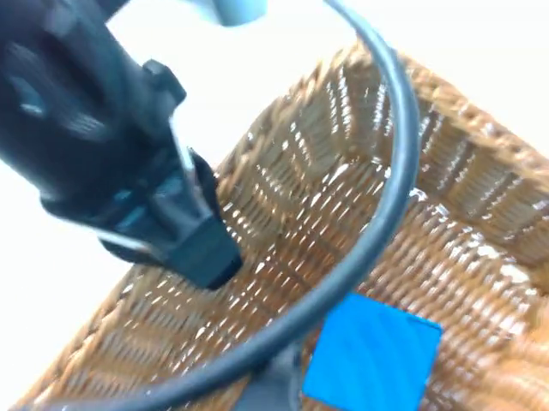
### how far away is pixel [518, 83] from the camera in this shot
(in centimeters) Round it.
42

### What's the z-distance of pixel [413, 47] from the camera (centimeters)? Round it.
44

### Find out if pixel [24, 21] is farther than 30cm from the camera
Nope

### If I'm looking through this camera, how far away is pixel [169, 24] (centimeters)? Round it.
46

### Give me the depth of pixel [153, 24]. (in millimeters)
465

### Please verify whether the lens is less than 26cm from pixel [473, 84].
Nope

